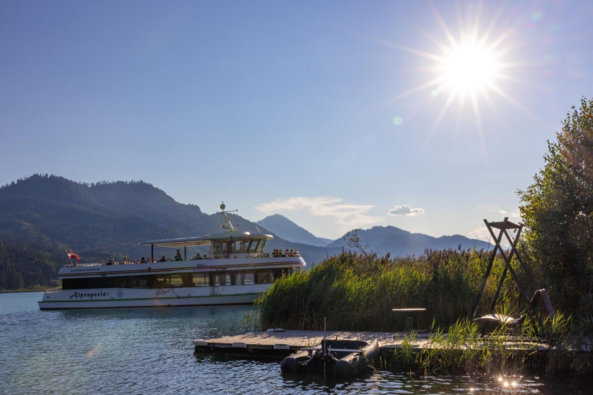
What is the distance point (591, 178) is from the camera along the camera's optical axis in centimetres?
1295

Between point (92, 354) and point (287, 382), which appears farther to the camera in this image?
point (92, 354)

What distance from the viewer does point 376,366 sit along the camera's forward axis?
1141 cm

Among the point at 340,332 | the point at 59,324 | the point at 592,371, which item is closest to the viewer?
the point at 592,371

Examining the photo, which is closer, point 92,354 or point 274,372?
point 274,372

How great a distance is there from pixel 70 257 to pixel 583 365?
35.0 metres

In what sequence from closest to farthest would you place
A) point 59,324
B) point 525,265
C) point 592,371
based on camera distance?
1. point 592,371
2. point 525,265
3. point 59,324

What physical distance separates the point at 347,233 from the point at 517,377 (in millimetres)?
13501

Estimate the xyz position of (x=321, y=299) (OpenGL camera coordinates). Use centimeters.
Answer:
(79, -319, -1516)

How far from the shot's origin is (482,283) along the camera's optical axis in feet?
39.6

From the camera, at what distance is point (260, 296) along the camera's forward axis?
19609 millimetres

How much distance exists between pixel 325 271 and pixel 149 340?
7416 mm

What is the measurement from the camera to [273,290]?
16156 millimetres

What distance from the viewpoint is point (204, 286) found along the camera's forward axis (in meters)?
33.4

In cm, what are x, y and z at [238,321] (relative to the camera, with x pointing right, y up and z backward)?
(-281, -598, -2333)

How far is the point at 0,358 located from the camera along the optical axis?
16.3 metres

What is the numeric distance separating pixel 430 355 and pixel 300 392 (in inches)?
118

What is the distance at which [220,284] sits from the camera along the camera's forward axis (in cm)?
3341

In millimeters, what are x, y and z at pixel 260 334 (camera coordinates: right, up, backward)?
(-1104, -4182, -14695)

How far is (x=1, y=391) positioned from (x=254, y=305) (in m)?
8.55

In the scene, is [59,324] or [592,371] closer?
[592,371]

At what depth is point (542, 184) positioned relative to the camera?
15.1 metres

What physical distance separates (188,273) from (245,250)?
14.4 feet
